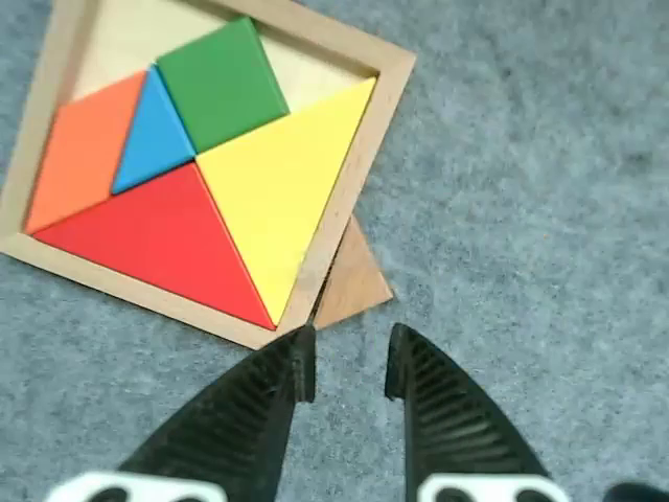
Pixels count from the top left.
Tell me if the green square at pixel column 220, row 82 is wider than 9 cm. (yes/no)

no

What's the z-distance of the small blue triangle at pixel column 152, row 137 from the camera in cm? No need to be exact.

That's 17 cm.

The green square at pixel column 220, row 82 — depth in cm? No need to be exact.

Somewhere near 16 cm.

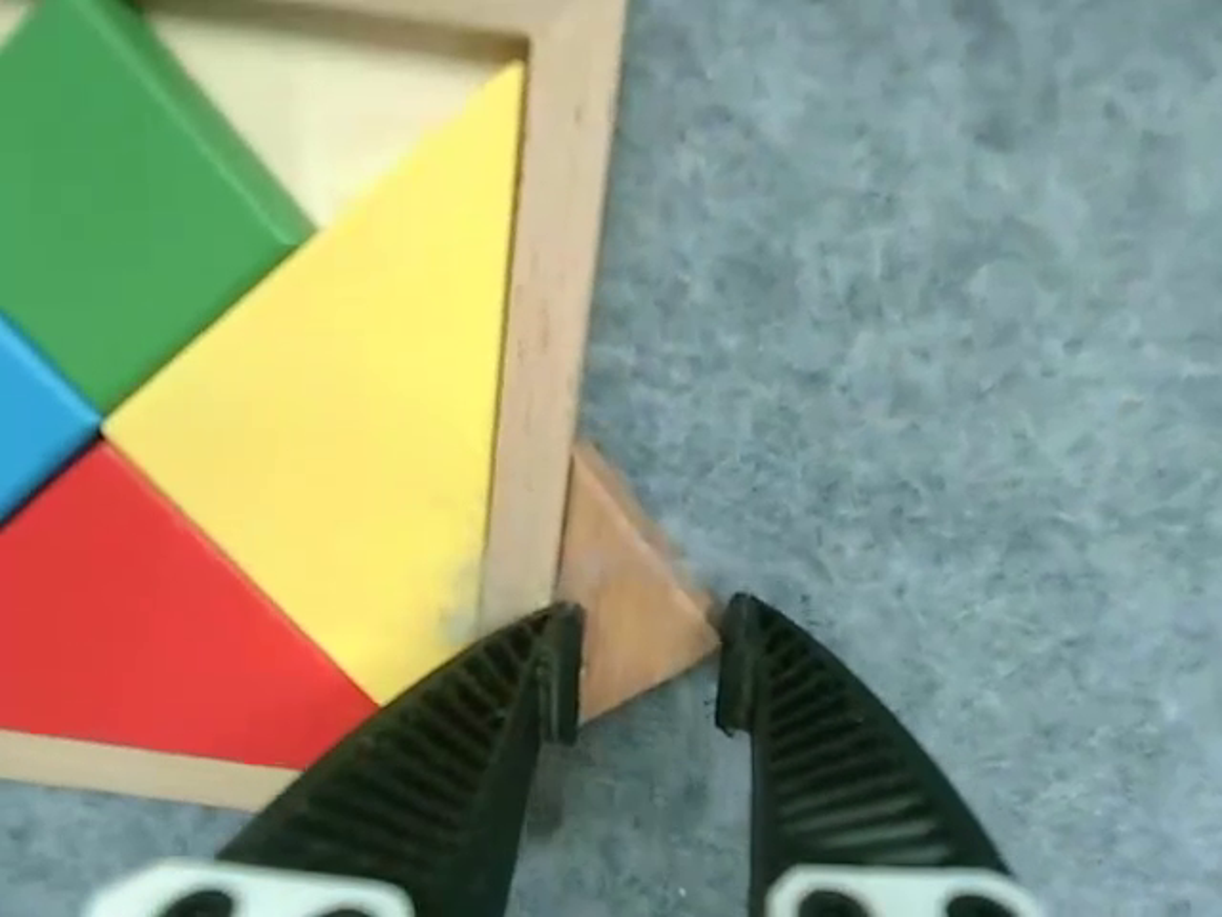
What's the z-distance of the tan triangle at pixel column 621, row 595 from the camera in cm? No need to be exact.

That's 12 cm.

